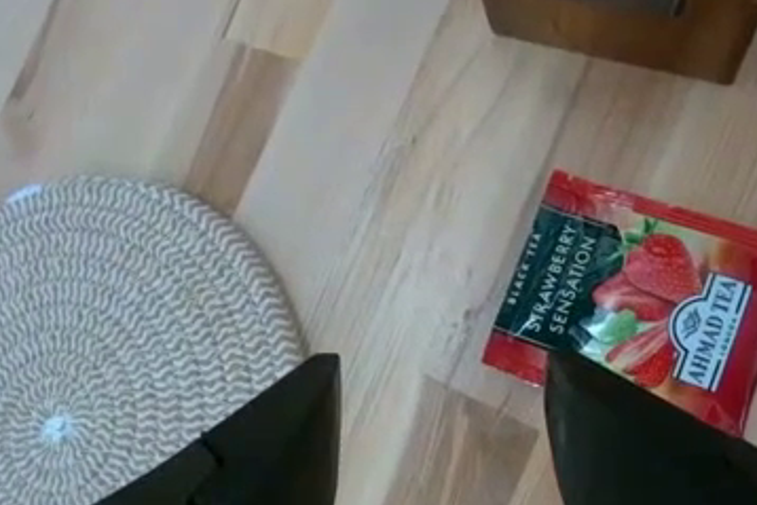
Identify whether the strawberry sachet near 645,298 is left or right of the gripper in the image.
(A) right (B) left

A

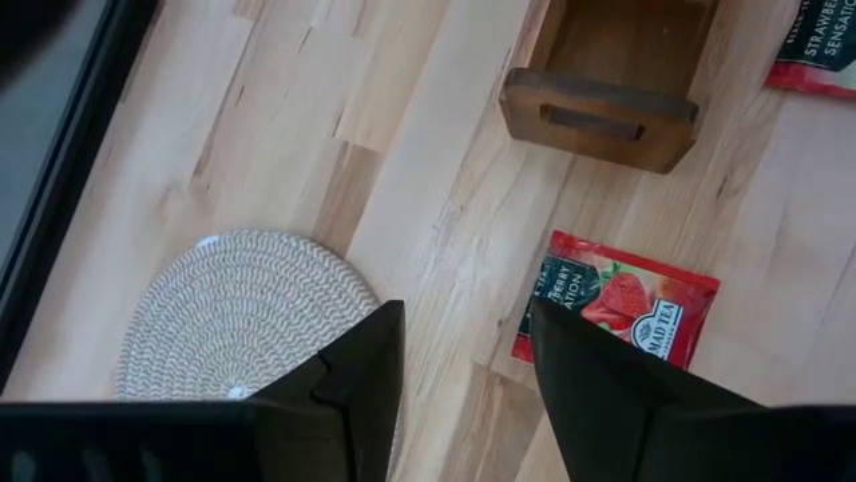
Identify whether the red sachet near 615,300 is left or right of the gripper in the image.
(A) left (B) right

B

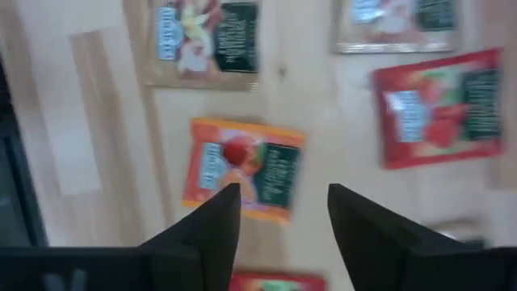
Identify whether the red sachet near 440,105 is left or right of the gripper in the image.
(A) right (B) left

A

